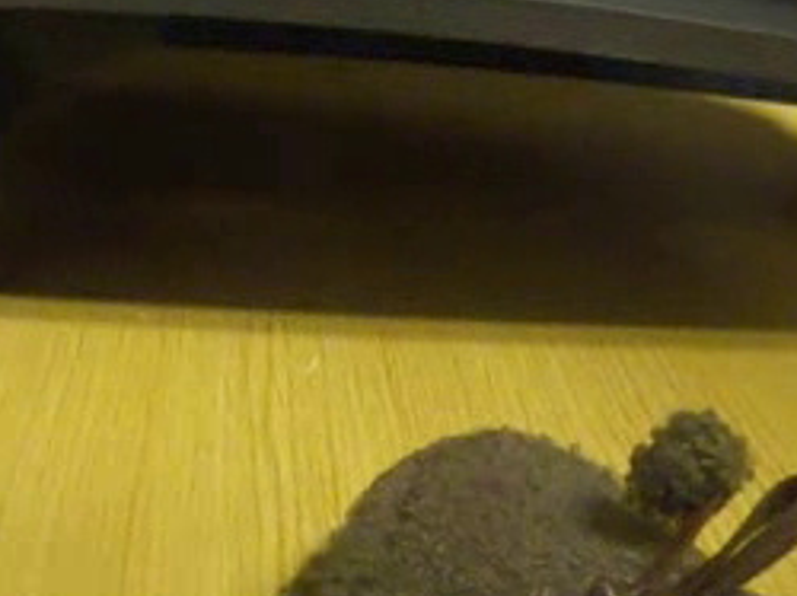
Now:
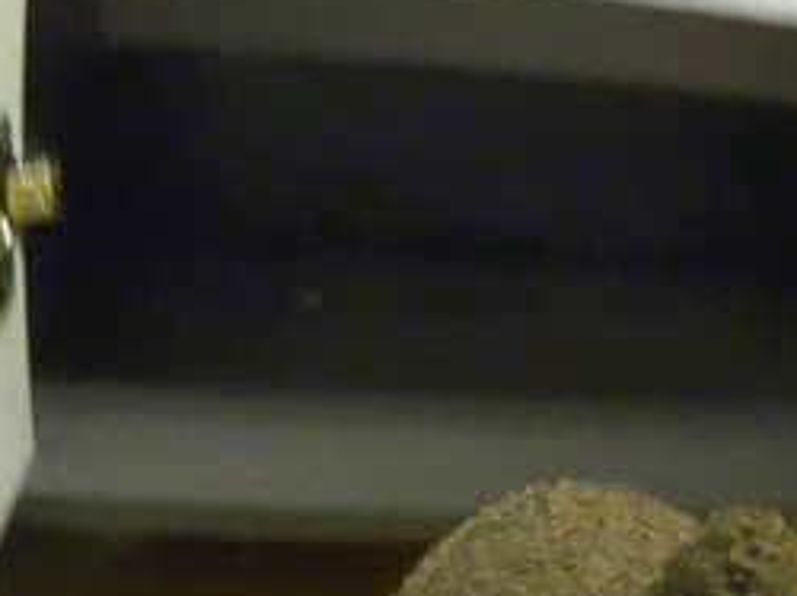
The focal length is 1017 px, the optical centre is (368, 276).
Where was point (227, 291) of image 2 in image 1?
out of view
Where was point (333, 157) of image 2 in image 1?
out of view
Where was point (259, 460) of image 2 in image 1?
out of view
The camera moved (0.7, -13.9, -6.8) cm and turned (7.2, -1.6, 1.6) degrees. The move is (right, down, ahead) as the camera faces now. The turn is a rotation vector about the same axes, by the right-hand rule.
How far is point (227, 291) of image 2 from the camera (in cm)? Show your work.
Same point in image 1: out of view, so can't triangulate
Depth ≈ 50.3 cm
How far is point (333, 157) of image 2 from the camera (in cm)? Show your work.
Same point in image 1: out of view, so can't triangulate
Depth ≈ 59.0 cm
